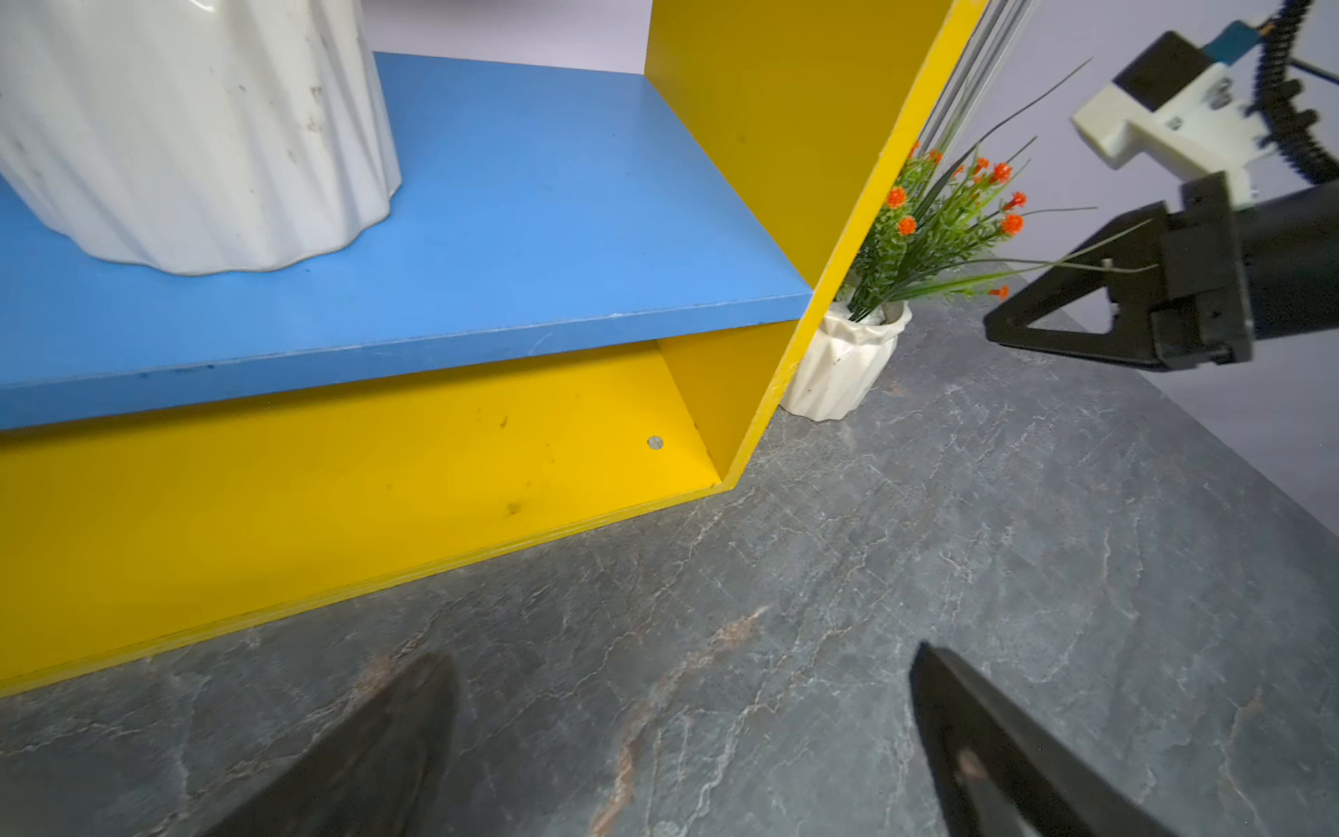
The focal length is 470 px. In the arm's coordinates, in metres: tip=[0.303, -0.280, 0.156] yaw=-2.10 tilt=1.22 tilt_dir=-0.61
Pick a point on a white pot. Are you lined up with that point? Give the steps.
White pot: pixel (197, 146)
Spot straight below the gripper: (602, 779)
Gap right in the picture: about -0.123 m
Gap up in the picture: about 0.091 m
Picture right, in the arm's axes = (cos(yaw), sin(yaw)) = (cos(-2.10), sin(-2.10)) = (-0.505, -0.863)
Picture up, in the arm's axes = (-sin(yaw), cos(yaw)) = (0.863, -0.505)
Move = gap right * picture right + gap up * picture up = -0.123 * (-0.505, -0.863) + 0.091 * (0.863, -0.505) = (0.141, 0.060) m
Goal = tip + move = (0.303, -0.280) + (0.141, 0.060) = (0.444, -0.220) m
Length of the move = sqrt(0.141^2 + 0.060^2) = 0.153 m
Lined up (within 0.02 m)? 0.153 >= 0.02, so no
